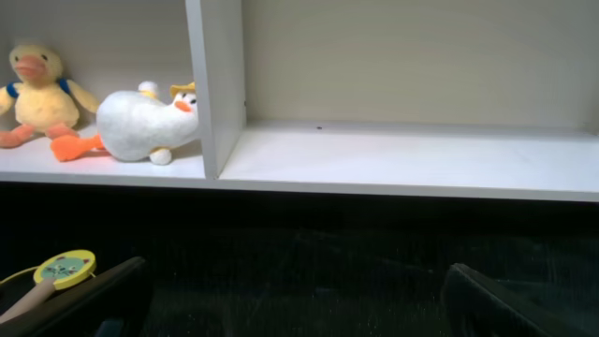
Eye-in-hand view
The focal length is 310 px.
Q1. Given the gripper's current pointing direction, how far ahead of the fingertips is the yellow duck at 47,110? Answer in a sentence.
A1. It's 288 millimetres.

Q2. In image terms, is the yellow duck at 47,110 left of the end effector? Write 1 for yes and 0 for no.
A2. 1

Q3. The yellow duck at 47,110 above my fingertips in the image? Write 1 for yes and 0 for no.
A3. 1.

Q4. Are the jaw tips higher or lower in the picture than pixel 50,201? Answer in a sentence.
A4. In the picture, the jaw tips appear lower than pixel 50,201.

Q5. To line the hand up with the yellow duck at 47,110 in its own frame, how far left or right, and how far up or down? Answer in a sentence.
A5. You'd move 316 millimetres left and 38 millimetres down.

